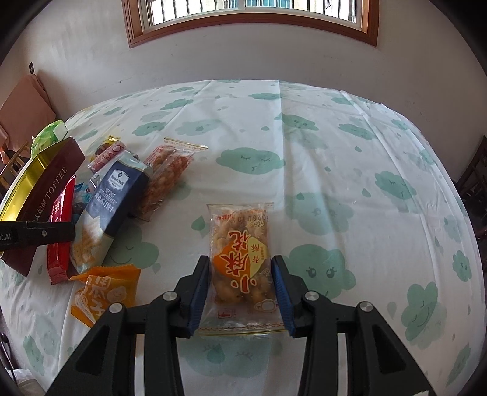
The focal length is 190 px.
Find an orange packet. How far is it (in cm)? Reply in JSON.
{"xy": [107, 285], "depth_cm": 9.0}
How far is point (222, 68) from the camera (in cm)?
87.6
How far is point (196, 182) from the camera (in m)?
0.181
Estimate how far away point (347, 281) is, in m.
0.115
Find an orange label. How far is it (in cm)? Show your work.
Pixel: (240, 259)
Endpoints: (231, 278), (254, 237)
Apparent span = sqrt((254 - 231)^2 + (278 - 237)^2) = 47 px
True span: about 2.9 cm
Depth = focal length * true span / apparent span = 190 * 2.9 / 47 = 11.7 cm
